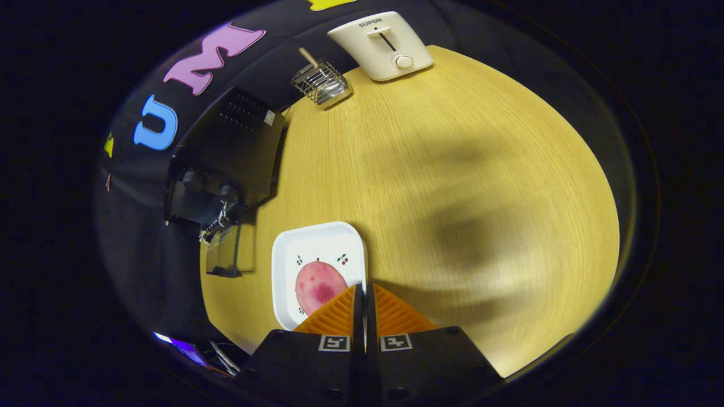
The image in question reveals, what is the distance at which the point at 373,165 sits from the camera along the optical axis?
0.652 feet

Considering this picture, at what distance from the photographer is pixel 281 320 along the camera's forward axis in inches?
6.74

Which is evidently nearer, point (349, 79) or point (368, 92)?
point (368, 92)

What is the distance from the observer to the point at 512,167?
4.91 inches

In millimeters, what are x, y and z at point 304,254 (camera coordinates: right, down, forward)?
(-75, 60, 206)

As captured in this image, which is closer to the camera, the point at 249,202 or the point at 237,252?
the point at 249,202

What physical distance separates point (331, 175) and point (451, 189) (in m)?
0.143

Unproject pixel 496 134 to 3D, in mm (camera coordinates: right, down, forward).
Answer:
(130, -89, 137)

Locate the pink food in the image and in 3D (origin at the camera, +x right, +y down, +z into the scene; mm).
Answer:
(317, 286), at (-54, 93, 180)

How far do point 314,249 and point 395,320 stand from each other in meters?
0.137

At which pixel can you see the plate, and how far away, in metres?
(283, 265), 0.212 metres

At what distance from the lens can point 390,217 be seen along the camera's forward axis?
173 millimetres

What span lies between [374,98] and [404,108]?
0.206ft

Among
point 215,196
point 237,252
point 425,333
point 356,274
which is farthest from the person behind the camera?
point 237,252

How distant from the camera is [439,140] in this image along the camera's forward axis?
0.551ft

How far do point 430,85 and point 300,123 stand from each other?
262 mm

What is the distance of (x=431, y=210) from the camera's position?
155 millimetres

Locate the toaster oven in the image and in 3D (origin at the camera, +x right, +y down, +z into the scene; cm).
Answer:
(223, 158), at (-21.1, -8.9, 20.1)

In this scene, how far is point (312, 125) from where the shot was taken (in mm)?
291

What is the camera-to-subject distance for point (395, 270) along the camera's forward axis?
15.8 cm
